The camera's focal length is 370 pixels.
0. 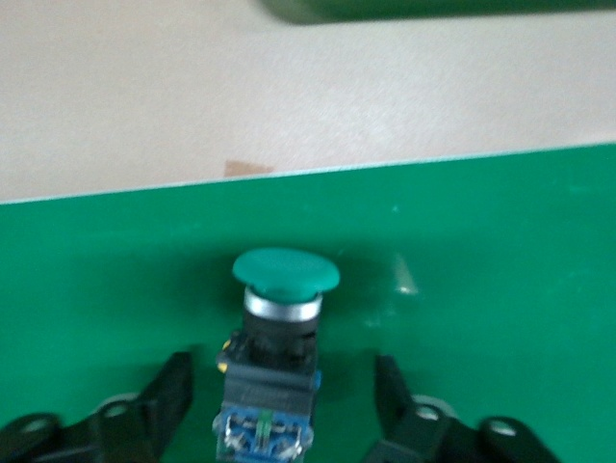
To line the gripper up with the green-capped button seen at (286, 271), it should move 0.2 centimeters right and 4.8 centimeters up.
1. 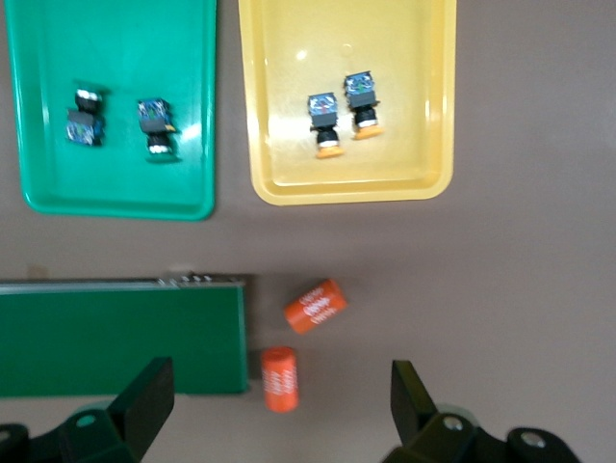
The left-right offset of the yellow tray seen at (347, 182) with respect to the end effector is 6.5 centimeters right.
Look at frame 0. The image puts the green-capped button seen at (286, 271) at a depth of 14.0 centimeters.
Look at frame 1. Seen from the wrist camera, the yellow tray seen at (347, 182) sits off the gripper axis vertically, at 8.7 centimeters up.
